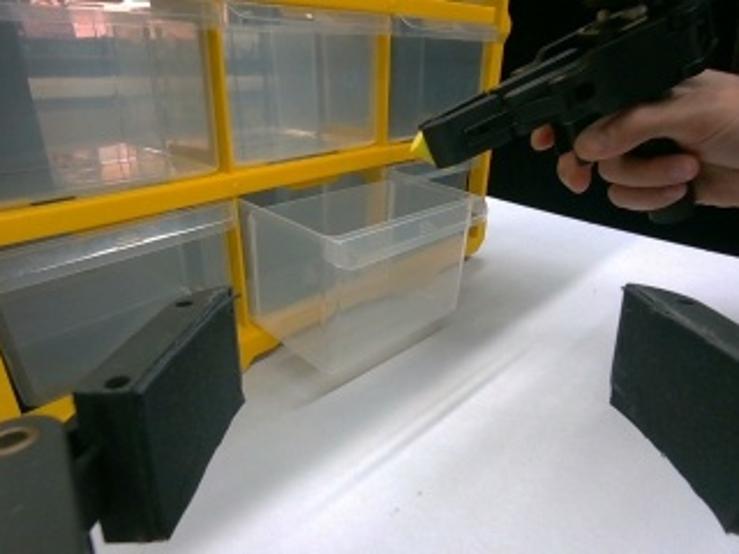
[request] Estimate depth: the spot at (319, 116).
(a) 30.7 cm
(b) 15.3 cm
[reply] (a)
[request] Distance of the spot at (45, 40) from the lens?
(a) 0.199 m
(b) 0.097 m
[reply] (a)
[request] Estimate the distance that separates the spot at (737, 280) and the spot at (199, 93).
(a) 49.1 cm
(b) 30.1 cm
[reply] (a)
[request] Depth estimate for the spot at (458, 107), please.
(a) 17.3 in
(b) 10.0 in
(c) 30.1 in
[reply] (b)
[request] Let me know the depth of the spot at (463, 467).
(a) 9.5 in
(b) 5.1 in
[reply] (a)
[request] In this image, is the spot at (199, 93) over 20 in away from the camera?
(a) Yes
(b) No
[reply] (b)
